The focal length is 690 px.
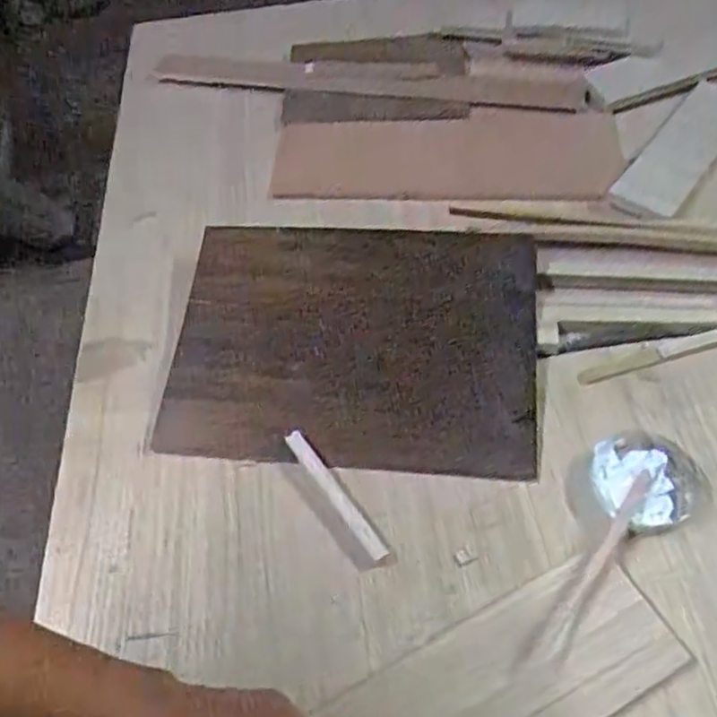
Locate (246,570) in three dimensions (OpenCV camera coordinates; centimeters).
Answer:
(-9.3, 17.8, 57.4)

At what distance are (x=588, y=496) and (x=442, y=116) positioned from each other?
552 mm

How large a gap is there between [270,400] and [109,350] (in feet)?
0.618

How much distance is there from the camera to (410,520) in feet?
1.936

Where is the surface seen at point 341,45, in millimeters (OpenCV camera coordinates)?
(-25, -470, 1029)

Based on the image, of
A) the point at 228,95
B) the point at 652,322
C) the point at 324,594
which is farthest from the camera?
the point at 228,95

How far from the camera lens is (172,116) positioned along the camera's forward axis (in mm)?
1065

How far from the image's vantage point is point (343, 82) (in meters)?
0.959

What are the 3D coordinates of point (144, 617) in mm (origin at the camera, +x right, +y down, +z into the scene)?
(-173, 209, 554)

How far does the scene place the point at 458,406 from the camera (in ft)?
2.108

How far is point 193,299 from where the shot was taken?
0.725 metres

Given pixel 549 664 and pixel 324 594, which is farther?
pixel 324 594

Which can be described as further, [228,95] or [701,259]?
[228,95]

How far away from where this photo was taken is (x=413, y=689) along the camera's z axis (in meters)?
0.498

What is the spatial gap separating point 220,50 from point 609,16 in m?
0.548

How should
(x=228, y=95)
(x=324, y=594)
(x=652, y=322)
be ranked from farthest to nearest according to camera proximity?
(x=228, y=95) → (x=652, y=322) → (x=324, y=594)

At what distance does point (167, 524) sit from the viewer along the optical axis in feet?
1.973

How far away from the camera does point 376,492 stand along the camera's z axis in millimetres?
609

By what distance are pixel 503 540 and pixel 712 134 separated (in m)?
0.539

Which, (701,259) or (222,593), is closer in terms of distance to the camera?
(222,593)

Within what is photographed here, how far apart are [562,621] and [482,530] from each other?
0.311ft

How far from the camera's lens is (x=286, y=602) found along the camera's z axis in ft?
1.815

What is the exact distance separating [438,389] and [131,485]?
0.975 feet
